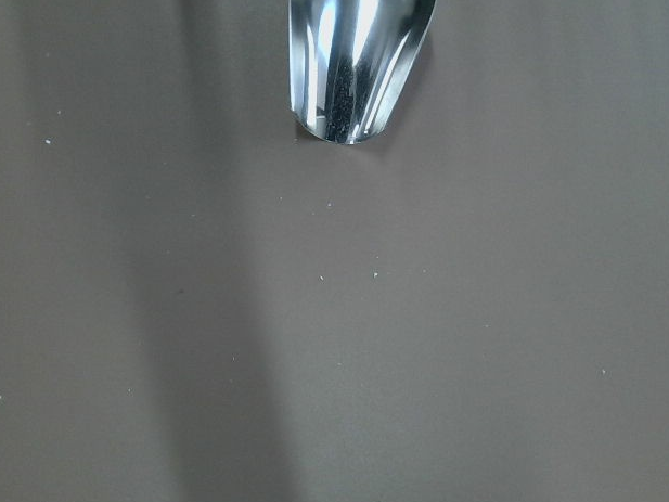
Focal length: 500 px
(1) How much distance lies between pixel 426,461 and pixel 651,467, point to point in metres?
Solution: Around 0.17 meters.
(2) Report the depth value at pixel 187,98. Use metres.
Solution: Around 0.37 meters.
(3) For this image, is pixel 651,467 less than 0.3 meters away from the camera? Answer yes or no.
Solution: No.
